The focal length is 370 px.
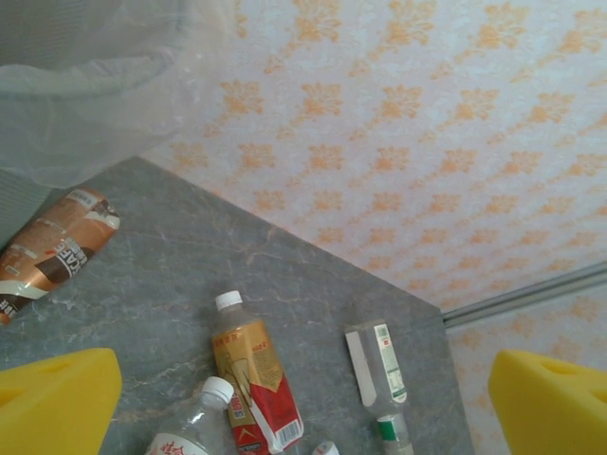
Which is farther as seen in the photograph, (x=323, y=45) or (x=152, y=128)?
(x=323, y=45)

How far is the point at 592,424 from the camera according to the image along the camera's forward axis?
2.49 inches

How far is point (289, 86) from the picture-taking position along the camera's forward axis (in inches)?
17.03

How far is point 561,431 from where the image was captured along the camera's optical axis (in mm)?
70

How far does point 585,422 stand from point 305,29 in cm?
39.6

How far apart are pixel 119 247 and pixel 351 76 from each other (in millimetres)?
329

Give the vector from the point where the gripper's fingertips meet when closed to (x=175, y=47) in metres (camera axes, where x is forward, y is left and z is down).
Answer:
(0.097, 0.064, -0.127)

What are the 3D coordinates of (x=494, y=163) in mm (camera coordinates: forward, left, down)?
(534, -282, -93)

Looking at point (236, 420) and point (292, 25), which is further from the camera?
point (236, 420)

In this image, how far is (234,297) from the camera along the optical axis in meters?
0.450

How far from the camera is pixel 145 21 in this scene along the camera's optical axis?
10.53 inches

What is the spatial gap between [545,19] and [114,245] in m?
0.515

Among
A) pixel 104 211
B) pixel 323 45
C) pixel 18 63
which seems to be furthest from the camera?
pixel 323 45

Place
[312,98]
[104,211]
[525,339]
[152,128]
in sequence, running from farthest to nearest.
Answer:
[525,339]
[312,98]
[104,211]
[152,128]

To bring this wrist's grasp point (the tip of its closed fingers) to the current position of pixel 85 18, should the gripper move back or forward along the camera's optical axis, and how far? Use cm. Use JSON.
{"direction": "forward", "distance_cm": 18.7}

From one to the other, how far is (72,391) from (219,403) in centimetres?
34.3

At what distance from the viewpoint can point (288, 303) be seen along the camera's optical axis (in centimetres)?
57.6

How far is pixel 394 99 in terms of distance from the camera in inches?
17.59

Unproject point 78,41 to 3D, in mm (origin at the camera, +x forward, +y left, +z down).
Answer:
(291, 174, -148)

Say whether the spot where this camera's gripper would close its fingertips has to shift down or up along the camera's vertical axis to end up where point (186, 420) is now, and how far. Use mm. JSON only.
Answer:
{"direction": "down", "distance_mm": 157}

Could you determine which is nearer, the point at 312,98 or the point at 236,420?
the point at 236,420

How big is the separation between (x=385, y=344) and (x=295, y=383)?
0.535 ft

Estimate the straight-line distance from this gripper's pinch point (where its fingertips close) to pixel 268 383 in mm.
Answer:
345

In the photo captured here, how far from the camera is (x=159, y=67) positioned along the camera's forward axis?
0.585 ft

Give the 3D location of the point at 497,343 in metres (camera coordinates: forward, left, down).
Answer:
(0.872, -0.468, 0.272)

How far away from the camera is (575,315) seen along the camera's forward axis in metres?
0.772

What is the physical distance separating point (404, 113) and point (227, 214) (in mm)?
290
